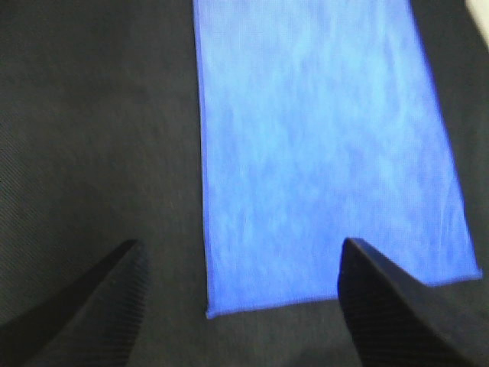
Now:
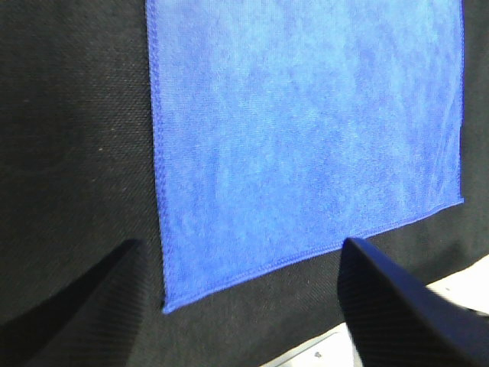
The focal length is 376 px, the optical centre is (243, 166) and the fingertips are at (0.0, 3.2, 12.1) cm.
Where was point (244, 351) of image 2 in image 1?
[270, 365]
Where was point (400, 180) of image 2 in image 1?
[405, 247]
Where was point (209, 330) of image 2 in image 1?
[241, 340]
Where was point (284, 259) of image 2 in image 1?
[300, 296]
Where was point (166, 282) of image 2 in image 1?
[208, 294]
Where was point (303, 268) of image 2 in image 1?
[318, 307]
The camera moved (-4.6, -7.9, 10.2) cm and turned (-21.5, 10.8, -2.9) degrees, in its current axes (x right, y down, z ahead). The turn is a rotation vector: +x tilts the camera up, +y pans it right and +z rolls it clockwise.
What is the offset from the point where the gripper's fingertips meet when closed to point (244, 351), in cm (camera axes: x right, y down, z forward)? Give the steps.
Match in image 1: (270, 365)
Lens distortion: small
Corrected for the turn = (270, 365) rotated by (21.5, -10.8, 2.9) degrees = (193, 208)
Parallax in y = 208 - 351 = -143 px
Pixels from centre = 208 - 166 = 42 px
Depth = (focal length * move down - pixels from centre * move ahead) / parallax = (376 * (-7.9) - 42 * 10.2) / (-143) = (-2970.4 - 428.4) / (-143) = -3398.8 / (-143) = 23.8 cm
Right of the camera = (x - centre x) * depth / focal length = (244 - 243) * 23.8 / 376 = 0.1 cm
Down from the camera = (y - centre y) * depth / focal length = (351 - 166) * 23.8 / 376 = 11.7 cm
Offset = (right, down, depth) - fingertips = (0.1, 11.7, 23.8) - (0.0, 3.2, 12.1) = (0.1, 8.5, 11.7) cm
Between the fingers? no
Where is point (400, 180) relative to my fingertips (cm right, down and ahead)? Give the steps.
Match in image 1: (405, 247)
Lens distortion: small
Corrected for the turn = (405, 247) rotated by (21.5, -10.8, 2.9) degrees = (324, 109)
Parallax in x = 324 - 400 = -76 px
Pixels from centre = 324 - 243 = 81 px
Depth = (focal length * move right - pixels from centre * move ahead) / parallax = (376 * (-4.6) - 81 * 10.2) / (-76) = (-1729.6 - 826.2) / (-76) = -2555.8 / (-76) = 33.6 cm
Right of the camera = (x - centre x) * depth / focal length = (400 - 243) * 33.6 / 376 = 14.0 cm
Down from the camera = (y - centre y) * depth / focal length = (180 - 166) * 33.6 / 376 = 1.3 cm
Offset = (right, down, depth) - fingertips = (14.0, 1.3, 33.6) - (0.0, 3.2, 12.1) = (14.0, -1.9, 21.5) cm
Between the fingers? no
